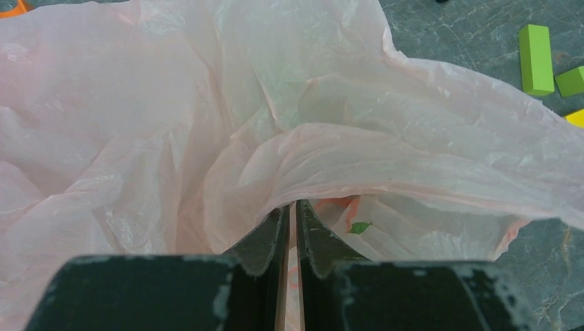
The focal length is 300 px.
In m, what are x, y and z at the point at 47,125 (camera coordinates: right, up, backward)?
(-0.163, 0.027, -0.193)

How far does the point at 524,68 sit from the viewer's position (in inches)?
12.48

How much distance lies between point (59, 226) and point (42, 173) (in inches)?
1.76

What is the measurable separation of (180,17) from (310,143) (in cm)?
14.4

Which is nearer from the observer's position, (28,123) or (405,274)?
(405,274)

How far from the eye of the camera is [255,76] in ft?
0.646

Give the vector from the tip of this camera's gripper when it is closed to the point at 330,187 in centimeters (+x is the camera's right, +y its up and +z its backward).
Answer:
(1.7, 1.0, 2.1)

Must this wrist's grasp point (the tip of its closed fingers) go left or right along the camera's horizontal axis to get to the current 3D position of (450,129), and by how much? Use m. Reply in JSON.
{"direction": "right", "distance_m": 0.076}

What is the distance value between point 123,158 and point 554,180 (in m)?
0.225

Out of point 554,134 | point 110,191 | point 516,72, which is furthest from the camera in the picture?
point 516,72

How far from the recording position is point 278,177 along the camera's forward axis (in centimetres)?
14.2

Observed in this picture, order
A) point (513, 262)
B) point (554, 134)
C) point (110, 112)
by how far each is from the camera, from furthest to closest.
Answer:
point (513, 262)
point (110, 112)
point (554, 134)

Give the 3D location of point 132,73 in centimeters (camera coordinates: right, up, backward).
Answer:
(-11.4, 6.5, -20.5)

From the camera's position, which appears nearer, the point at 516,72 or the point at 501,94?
the point at 501,94

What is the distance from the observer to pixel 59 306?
30 mm

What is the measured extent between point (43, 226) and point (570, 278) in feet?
1.425

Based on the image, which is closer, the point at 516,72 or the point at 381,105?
the point at 381,105

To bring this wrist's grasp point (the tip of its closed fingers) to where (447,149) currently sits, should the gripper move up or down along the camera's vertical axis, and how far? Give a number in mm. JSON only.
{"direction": "up", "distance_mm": 26}

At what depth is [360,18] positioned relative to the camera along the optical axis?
175 millimetres

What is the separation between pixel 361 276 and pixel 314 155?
0.108 meters

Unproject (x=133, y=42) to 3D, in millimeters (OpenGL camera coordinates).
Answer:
(-116, 88, -209)

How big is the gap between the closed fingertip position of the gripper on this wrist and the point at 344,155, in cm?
3.6

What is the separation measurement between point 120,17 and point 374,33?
177mm

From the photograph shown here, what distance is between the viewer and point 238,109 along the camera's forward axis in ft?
0.665

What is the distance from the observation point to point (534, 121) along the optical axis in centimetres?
13.3

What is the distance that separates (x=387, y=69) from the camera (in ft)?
0.537

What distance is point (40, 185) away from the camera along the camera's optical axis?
0.191 metres
